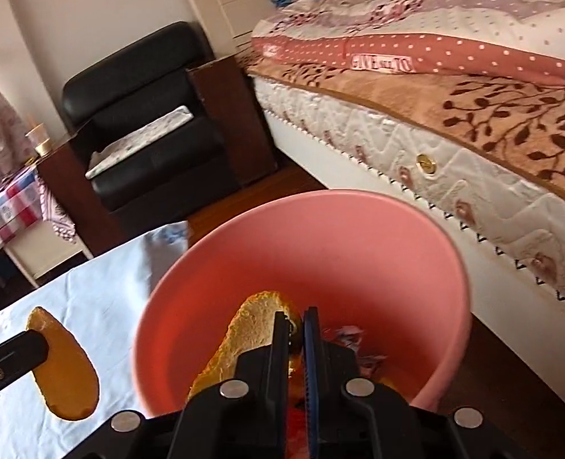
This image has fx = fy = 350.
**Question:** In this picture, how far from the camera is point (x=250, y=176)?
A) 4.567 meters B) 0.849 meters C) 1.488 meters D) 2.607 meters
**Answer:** C

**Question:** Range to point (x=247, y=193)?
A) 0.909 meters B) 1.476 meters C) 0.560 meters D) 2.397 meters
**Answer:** B

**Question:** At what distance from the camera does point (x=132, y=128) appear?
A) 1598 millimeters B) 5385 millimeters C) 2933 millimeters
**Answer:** A

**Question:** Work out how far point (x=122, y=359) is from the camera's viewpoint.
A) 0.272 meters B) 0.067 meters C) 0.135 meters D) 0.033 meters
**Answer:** A

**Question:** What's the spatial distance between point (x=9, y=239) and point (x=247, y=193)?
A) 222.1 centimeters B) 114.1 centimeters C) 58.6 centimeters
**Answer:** B

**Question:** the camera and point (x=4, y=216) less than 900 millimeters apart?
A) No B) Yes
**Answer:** A

